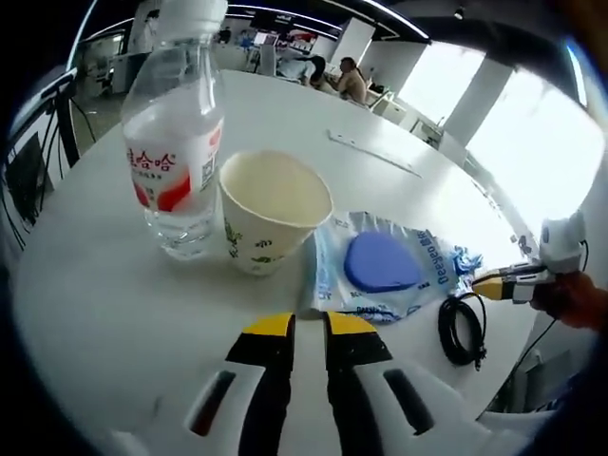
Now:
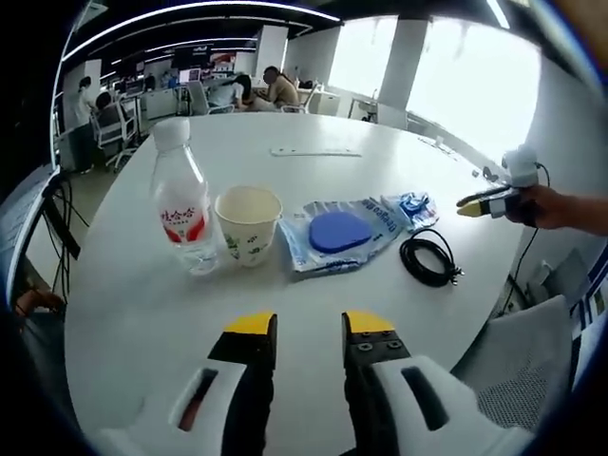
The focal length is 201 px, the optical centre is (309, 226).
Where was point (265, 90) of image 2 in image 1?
[336, 79]
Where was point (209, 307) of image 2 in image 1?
[171, 311]
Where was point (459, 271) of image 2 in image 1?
[484, 353]
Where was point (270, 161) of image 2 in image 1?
[323, 143]
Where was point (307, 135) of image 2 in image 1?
[369, 132]
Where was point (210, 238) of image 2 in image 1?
[200, 214]
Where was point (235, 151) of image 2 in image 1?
[286, 118]
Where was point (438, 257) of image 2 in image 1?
[472, 331]
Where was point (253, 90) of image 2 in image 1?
[324, 74]
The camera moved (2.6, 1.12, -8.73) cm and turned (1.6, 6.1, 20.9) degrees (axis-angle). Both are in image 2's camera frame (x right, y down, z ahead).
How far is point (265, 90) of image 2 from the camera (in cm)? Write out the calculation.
Same point in image 1: (336, 79)
Lens distortion: too large to triangulate
Estimated depth ≈ 223.7 cm
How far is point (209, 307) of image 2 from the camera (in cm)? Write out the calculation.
Same point in image 1: (171, 311)
Lens distortion: too large to triangulate
Estimated depth ≈ 18.7 cm
